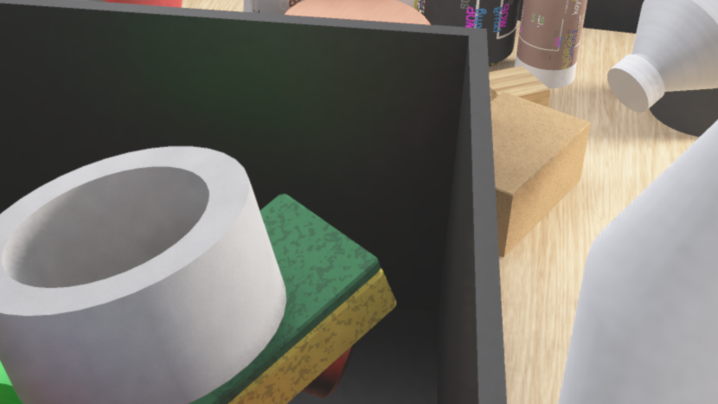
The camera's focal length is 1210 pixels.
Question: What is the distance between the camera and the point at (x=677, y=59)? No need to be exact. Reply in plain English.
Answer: The depth is 26 in.

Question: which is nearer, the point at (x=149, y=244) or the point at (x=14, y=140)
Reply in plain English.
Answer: I'd say the point at (x=149, y=244).

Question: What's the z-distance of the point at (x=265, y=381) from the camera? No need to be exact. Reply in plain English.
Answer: Somewhere near 18 in.

